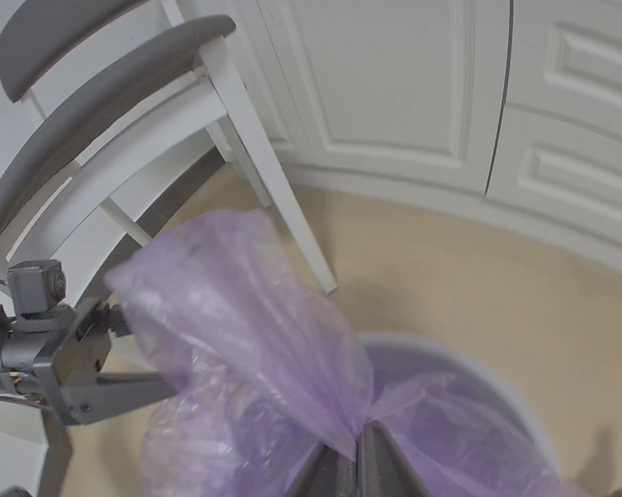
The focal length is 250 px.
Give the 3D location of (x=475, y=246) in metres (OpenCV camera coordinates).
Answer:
(0.326, -0.014, 0.432)

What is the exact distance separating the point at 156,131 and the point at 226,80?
0.077 metres

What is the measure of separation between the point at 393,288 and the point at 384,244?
112 millimetres

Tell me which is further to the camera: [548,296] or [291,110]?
[291,110]

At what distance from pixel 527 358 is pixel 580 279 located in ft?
0.711

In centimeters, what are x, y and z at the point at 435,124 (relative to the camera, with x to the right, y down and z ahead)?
(20.1, -21.9, 37.5)

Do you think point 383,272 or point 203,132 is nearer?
point 383,272

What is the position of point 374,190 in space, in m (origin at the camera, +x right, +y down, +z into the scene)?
(0.151, -0.144, 0.594)

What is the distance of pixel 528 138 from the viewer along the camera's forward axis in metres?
0.282

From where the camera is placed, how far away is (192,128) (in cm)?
22.6

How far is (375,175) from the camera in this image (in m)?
0.555

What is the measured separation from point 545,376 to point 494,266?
22.1 cm

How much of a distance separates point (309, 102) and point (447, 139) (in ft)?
0.933

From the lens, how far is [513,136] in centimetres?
29.7

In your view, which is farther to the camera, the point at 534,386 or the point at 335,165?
the point at 335,165

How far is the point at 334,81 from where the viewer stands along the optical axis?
0.426m

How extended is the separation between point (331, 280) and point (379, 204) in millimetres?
254

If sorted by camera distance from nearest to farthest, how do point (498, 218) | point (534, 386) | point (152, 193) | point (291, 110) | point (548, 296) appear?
point (534, 386) < point (548, 296) < point (498, 218) < point (291, 110) < point (152, 193)

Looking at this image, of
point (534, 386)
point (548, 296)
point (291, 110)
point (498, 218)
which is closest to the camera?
point (534, 386)

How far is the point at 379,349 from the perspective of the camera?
14.6cm

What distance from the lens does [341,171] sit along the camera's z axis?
0.612m

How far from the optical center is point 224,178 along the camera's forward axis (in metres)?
0.986

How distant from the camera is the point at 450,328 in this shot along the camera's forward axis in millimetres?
349
